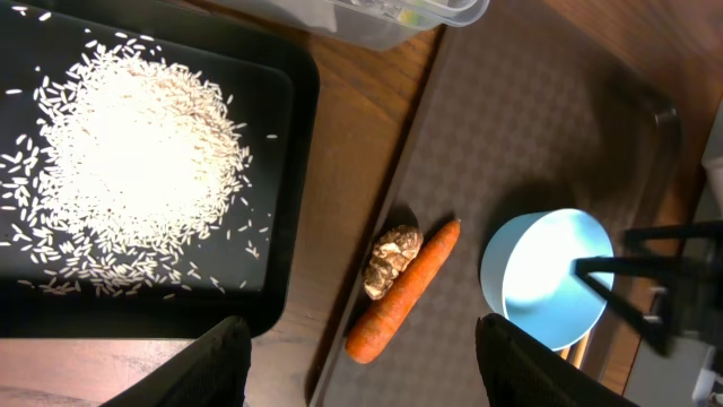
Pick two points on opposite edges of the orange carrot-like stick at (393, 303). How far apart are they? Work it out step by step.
Actual size ~ 13.3 cm
Edges: (352, 359), (456, 220)
Size in pixels = sqrt((456 - 352)**2 + (359 - 220)**2) = 174 px
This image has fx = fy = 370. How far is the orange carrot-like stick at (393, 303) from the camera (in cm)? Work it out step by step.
Depth = focal length * actual size / size in pixels = 370 * 13.3 / 174 = 28.3 cm
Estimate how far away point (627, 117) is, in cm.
37.2
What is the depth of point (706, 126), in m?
0.417
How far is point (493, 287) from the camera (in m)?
0.311
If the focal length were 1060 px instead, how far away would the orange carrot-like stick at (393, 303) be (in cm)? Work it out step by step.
Depth = focal length * actual size / size in pixels = 1060 * 13.3 / 174 = 81.0 cm
